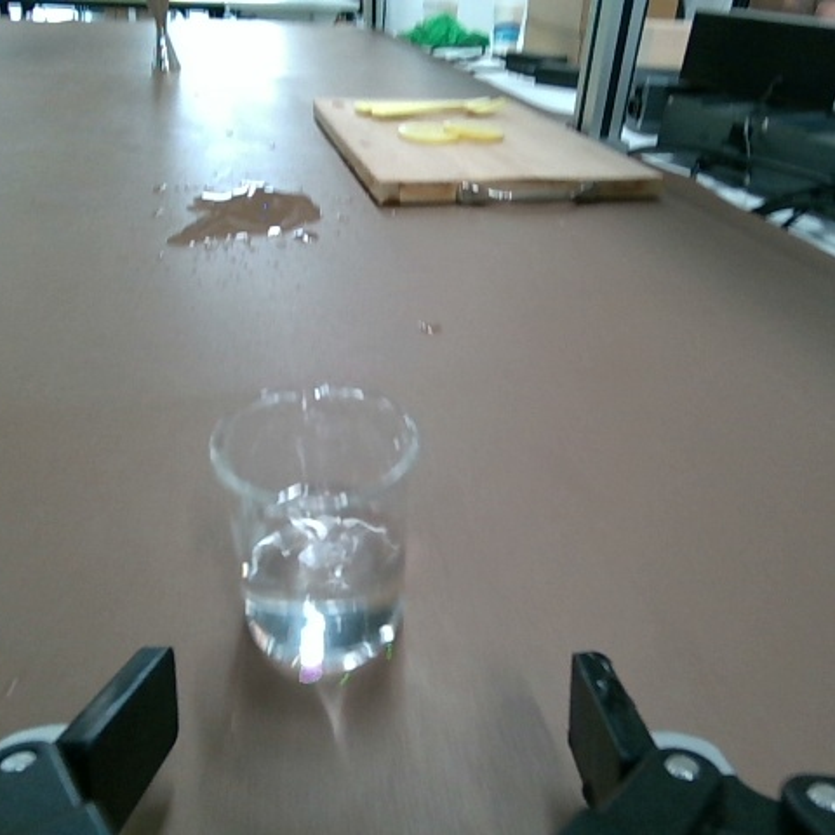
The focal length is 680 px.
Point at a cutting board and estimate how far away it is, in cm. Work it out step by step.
Pixel: (545, 160)
Edge pixels: (339, 150), (627, 156)
Size in pixels = √((627 − 339)² + (156 − 150)²) = 288 px
Real size ≈ 25.4 cm
Distance from the camera = focal length × real size ÷ size in pixels = 680 × 25.4 ÷ 288 = 60.0 cm
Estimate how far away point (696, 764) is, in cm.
10.3
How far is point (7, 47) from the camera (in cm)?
109.0
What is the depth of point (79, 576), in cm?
19.5
